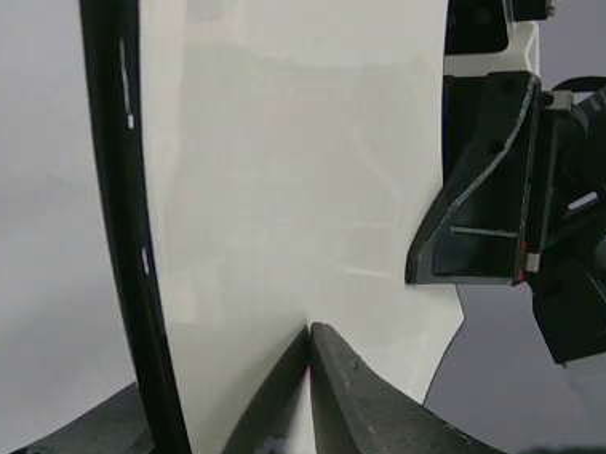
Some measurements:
* **estimated 3D distance, the surface at (424, 288) to the surface at (261, 414):** 17 cm
* **estimated 3D distance, the surface at (247, 434) to the surface at (446, 115):** 24 cm
* **estimated 3D distance, the surface at (578, 199) to the surface at (205, 322):** 33 cm
* **depth at the surface at (261, 414):** 12 cm
